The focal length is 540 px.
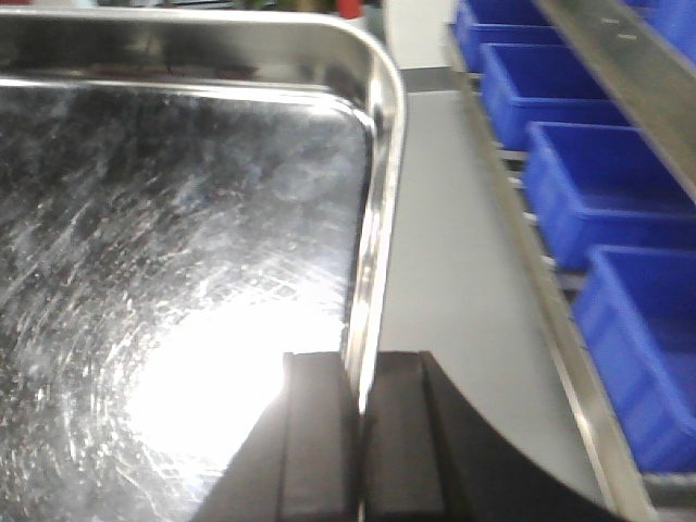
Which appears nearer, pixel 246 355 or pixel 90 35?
pixel 246 355

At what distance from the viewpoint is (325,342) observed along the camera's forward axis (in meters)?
0.15

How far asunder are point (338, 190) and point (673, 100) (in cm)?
60.6

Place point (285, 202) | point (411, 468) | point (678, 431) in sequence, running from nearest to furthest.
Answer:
point (411, 468) → point (285, 202) → point (678, 431)

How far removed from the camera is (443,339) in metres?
1.27

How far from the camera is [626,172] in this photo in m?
1.10

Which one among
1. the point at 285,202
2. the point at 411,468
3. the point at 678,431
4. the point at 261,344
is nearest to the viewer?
the point at 411,468

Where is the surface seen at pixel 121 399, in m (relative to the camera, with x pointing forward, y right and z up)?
(0.161, -0.068, -0.046)

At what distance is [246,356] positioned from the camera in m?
0.15

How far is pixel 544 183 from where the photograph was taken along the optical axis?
3.850 ft

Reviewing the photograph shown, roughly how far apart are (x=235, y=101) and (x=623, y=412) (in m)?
0.86

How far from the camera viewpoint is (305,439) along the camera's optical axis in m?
0.09

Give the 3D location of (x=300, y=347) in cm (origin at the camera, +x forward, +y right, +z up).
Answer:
(15.2, -1.4, -2.9)

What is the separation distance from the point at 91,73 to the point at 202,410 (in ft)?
0.50

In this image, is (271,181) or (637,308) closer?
(271,181)

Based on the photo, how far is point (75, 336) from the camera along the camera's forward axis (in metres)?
0.17

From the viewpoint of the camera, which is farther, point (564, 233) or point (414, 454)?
point (564, 233)

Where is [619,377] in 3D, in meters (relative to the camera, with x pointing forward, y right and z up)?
(0.873, 0.437, -0.216)

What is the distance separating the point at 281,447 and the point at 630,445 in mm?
901

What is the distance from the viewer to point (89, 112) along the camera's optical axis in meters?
0.21

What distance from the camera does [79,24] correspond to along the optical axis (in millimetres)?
209

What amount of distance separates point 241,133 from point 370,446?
134 mm

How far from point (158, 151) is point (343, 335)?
10.0cm
